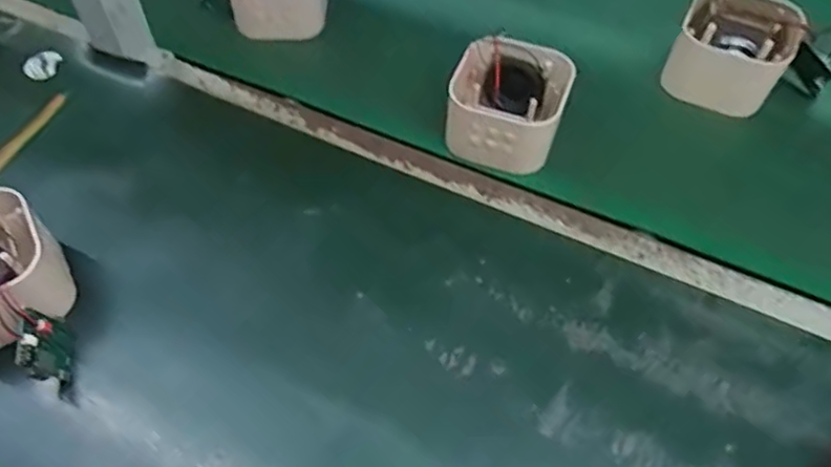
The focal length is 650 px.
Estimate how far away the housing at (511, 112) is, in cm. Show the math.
Edge pixels: (525, 41), (483, 167)
True size ~ 10.8 cm
Size in the image = sqrt((525 - 483)**2 + (167 - 41)**2) = 133 px
Distance from the camera = focal length * true size / size in the image = 650 * 10.8 / 133 = 52.8 cm
